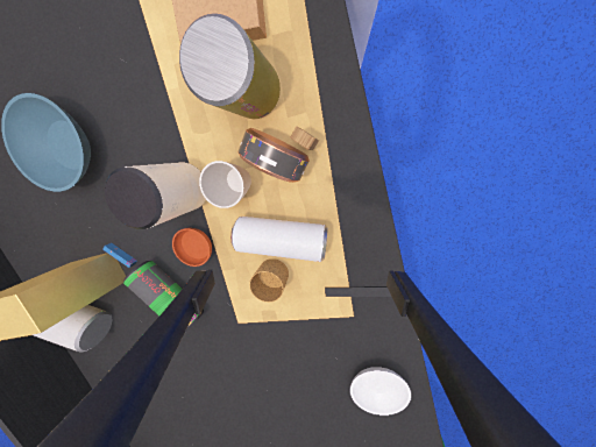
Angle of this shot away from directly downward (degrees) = 19
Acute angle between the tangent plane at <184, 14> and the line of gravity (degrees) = 90
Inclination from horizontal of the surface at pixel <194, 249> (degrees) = 0
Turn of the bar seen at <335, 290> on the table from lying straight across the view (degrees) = 6
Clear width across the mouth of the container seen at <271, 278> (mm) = 50
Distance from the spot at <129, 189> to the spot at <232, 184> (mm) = 131
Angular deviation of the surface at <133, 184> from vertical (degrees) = 90
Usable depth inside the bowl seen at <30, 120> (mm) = 35
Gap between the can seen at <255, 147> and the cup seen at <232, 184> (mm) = 16
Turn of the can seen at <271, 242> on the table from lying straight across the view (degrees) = 3
